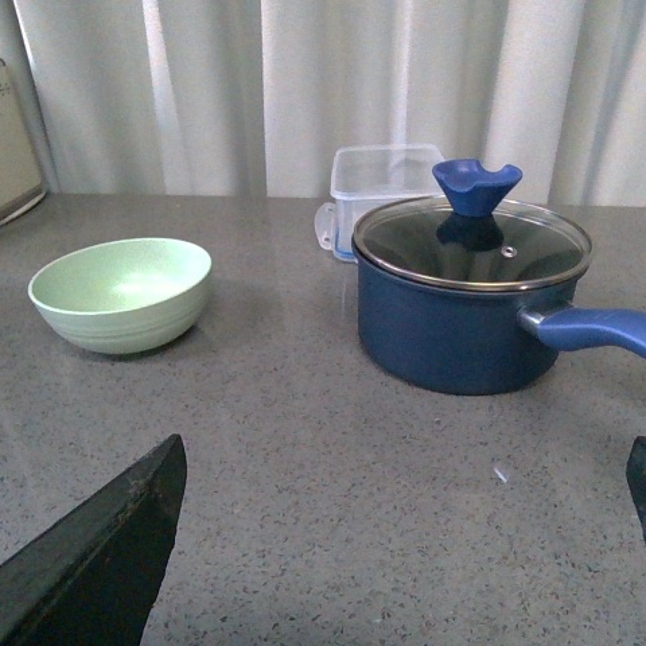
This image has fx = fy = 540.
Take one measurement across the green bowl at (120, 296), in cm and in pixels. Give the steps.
True size ≈ 12.7 cm
Opposite edges: (30, 296), (207, 296)
Size in pixels = 207 − 30 = 177 px
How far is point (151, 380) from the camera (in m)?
0.391
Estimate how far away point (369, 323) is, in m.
0.399
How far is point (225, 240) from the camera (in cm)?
62.7
